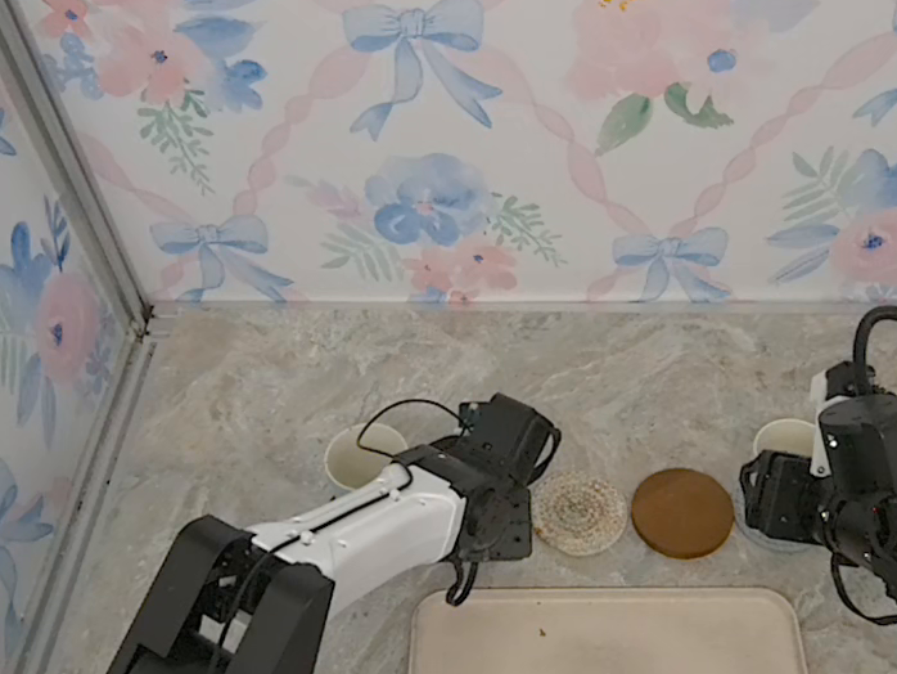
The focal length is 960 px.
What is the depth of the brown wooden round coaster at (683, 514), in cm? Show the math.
Opposite edges: (648, 549), (718, 479)
Physical span ≈ 11.0 cm
Span in pixels = √((718 − 648)² + (549 − 479)²) = 99 px
Depth = focal length × physical span ÷ span in pixels = 960 × 11.0 ÷ 99 = 106.7 cm
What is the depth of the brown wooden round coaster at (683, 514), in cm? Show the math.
Opposite edges: (650, 481), (716, 548)
Physical span ≈ 10.0 cm
Span in pixels = √((716 − 650)² + (548 − 481)²) = 94 px
Depth = focal length × physical span ÷ span in pixels = 960 × 10.0 ÷ 94 = 102.1 cm
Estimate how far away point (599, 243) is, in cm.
119.7
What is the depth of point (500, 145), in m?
1.08
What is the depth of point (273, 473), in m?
1.08
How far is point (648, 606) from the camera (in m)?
0.97
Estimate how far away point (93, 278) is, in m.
1.18
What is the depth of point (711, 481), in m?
1.06
